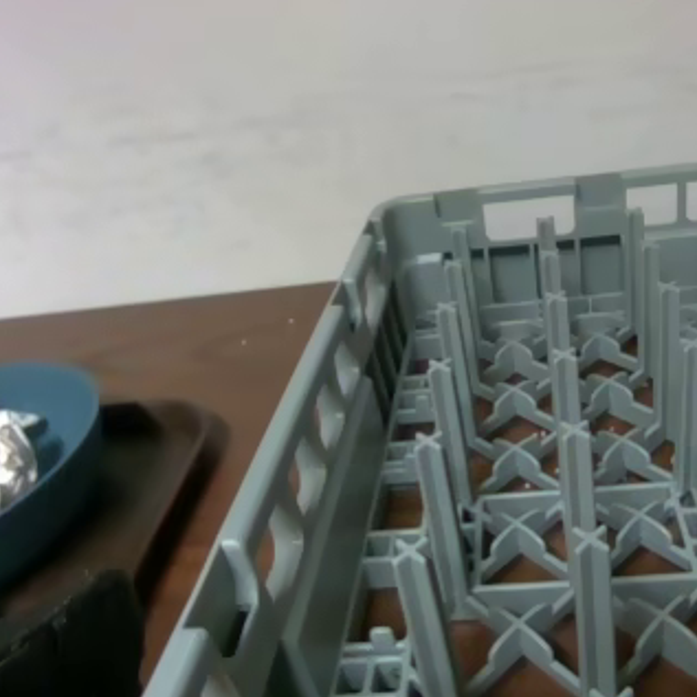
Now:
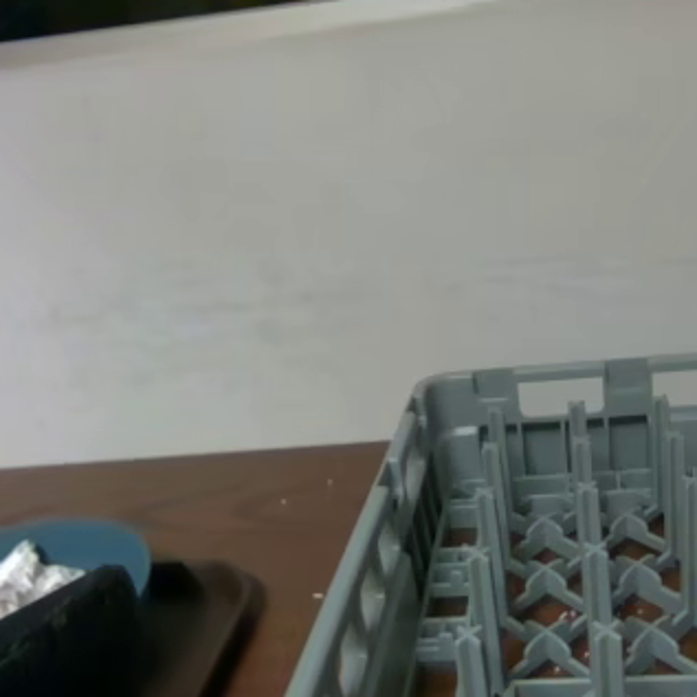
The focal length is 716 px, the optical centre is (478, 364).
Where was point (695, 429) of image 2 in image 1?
[671, 247]
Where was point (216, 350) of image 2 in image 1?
[158, 186]
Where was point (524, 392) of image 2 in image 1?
[490, 214]
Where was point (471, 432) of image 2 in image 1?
[435, 258]
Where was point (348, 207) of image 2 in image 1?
[288, 14]
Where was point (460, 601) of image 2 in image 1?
[427, 426]
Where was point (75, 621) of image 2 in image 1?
on the gripper
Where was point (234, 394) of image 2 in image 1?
[182, 234]
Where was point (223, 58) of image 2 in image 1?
out of view
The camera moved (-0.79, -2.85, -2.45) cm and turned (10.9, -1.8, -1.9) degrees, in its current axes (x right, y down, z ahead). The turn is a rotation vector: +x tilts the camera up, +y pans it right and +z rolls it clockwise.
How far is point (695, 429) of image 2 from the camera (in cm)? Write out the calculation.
In image 1: (671, 247)
Lens distortion: small
Corrected for the turn = (671, 247) rotated by (-10.9, 1.8, 1.9) degrees = (694, 391)
Parallax in y = 391 - 429 = -38 px
Pixels from centre = 391 - 364 = 27 px
Depth = (focal length · move down - pixels from centre · move ahead) / parallax = (716 · (-2.85) - 27 · (-2.45)) / (-38) = (-2040.6 - (-66.15)) / (-38) = -1974.45 / (-38) = 52.0 cm
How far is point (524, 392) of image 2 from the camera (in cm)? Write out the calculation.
In image 1: (490, 214)
Lens distortion: small
Corrected for the turn = (490, 214) rotated by (-10.9, 1.8, 1.9) degrees = (515, 353)
Parallax in y = 353 - 392 = -39 px
Pixels from centre = 353 - 364 = -11 px
Depth = (focal length · move down - pixels from centre · move ahead) / parallax = (716 · (-2.85) - (-11) · (-2.45)) / (-39) = (-2040.6 - 26.95) / (-39) = -2067.55 / (-39) = 53.0 cm
